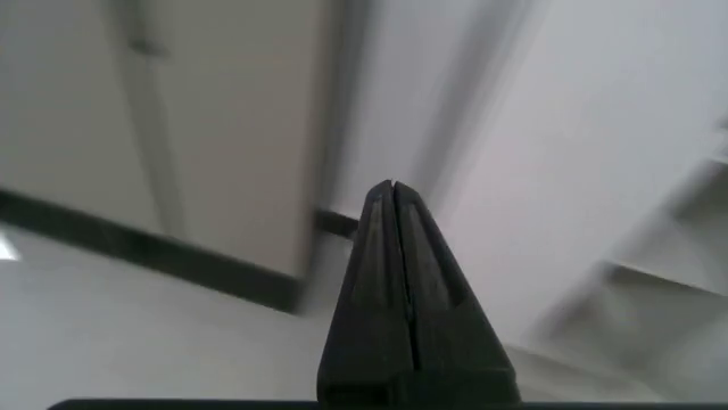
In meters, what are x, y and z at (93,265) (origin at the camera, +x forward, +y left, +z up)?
(0.660, 0.480, -0.098)

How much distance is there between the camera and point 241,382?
22.08 inches

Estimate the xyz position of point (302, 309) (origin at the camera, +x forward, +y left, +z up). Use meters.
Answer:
(0.640, 0.104, -0.169)

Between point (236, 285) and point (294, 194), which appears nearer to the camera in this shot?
point (294, 194)

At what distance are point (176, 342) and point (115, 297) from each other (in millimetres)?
143

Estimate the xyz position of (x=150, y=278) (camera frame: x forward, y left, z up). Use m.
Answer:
(0.655, 0.374, -0.120)

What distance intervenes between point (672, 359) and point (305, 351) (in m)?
0.542

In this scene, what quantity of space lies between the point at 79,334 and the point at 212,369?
0.225 m

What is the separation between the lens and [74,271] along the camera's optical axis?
65.0 centimetres

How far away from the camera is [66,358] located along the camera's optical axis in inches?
22.26

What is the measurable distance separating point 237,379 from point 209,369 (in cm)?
4.6

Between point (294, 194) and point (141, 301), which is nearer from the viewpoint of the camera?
point (294, 194)

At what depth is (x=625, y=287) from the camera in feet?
1.983

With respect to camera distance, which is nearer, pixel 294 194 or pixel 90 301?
pixel 294 194

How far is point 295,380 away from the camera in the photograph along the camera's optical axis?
57.0 cm

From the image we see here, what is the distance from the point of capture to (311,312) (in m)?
0.640

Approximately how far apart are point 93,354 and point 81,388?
0.048 meters

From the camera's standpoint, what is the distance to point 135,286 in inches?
25.31

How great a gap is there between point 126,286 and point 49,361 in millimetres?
143

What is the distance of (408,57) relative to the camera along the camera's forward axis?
502mm

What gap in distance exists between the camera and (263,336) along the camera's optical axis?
60.9 cm
